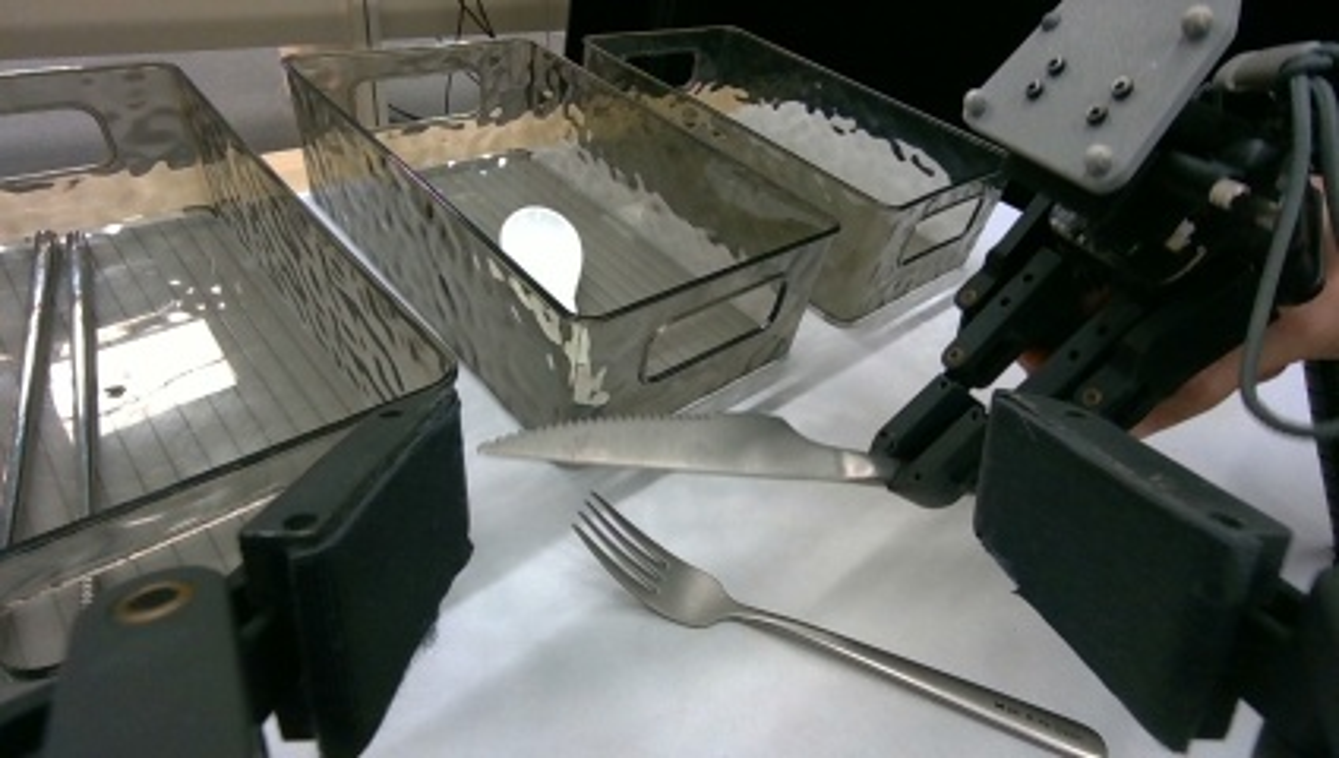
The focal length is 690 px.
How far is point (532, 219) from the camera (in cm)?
36.9
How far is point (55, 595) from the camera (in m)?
0.156
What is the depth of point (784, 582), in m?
0.257
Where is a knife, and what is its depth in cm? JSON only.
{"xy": [696, 443], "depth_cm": 21.8}
